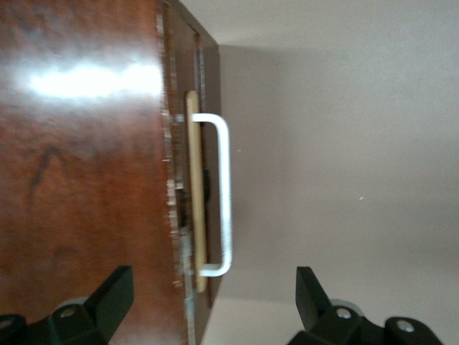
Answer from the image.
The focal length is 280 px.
**Figure out whether the white handle at column 211, row 269 lies left or right of the hand.**
Left.

**gripper pushed 0.3 metres where it points... still short of the white handle at column 211, row 269?**
No.

